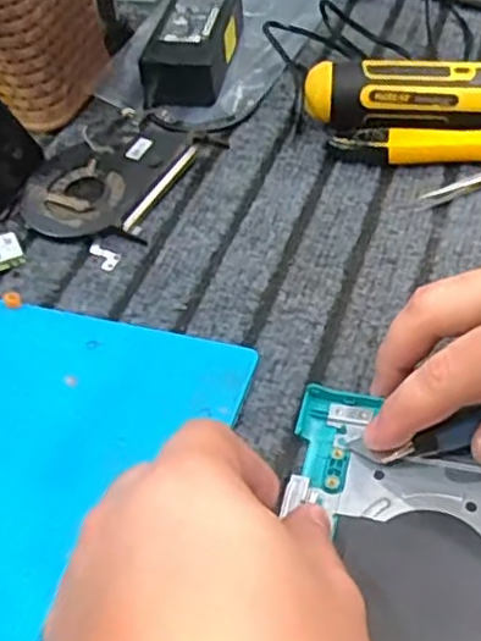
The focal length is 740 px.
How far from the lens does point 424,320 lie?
276mm

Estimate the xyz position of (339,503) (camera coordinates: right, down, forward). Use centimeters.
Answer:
(3.9, 7.2, 28.3)

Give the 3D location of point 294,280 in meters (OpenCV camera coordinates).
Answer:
(0.028, -0.020, 0.374)

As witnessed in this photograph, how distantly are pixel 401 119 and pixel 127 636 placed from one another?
350 millimetres

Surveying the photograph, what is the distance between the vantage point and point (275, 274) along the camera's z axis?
380mm

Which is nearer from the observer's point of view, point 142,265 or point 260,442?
point 260,442

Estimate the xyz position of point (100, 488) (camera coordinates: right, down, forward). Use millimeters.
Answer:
(-56, 68, 298)

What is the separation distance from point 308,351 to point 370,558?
10.7cm

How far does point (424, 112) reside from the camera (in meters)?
0.434

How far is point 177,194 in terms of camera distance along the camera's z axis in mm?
430

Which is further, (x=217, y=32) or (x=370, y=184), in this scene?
(x=217, y=32)

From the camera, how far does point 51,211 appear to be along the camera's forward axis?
0.416 metres

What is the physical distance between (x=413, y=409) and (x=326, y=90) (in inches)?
9.64

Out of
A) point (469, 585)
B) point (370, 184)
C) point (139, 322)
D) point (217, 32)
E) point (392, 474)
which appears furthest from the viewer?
point (217, 32)

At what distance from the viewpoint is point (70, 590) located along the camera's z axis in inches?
7.87

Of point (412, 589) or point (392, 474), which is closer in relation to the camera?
point (412, 589)

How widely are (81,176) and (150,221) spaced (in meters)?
0.051

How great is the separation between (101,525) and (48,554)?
0.088m

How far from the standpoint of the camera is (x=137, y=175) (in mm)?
428

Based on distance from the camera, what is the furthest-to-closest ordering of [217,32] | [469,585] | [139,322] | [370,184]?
[217,32] > [370,184] > [139,322] > [469,585]

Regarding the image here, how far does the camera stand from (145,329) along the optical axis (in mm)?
356

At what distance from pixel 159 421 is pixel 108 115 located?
251 millimetres

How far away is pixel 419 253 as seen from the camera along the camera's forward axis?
380mm
